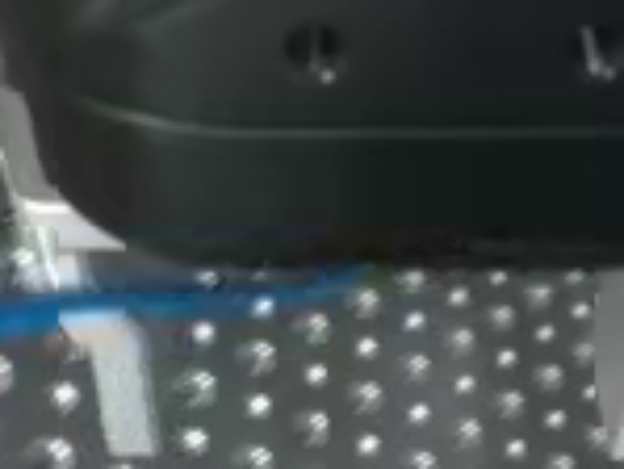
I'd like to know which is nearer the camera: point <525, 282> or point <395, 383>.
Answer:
The nearer one is point <395, 383>.
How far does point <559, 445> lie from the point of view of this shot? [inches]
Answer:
That's 12.4 inches.
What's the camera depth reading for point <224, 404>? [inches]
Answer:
10.5 inches, roughly.
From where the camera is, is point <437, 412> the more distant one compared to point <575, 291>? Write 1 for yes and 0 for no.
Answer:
0
